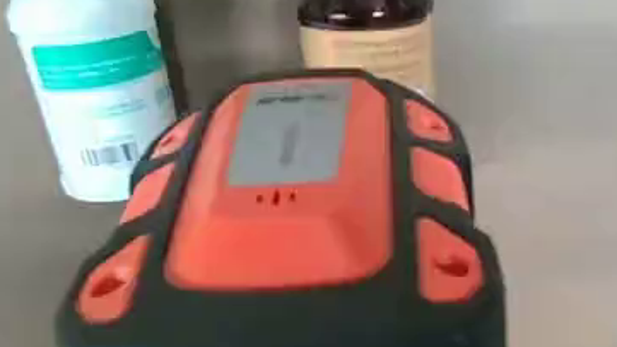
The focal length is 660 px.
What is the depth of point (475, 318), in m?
0.076
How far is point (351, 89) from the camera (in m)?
0.127
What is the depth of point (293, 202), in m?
0.095
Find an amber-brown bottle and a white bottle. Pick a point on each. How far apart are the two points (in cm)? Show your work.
Amber-brown bottle: pixel (363, 14), depth ~ 19.8 cm
White bottle: pixel (82, 23), depth ~ 19.9 cm
Offset across the image ~ 8.5 cm
Depth offset = 19.9 - 19.8 = 0.1 cm
Straight-line distance = sqrt(offset across the image**2 + depth offset**2) = sqrt(8.5**2 + 0.1**2) = 8.5 cm
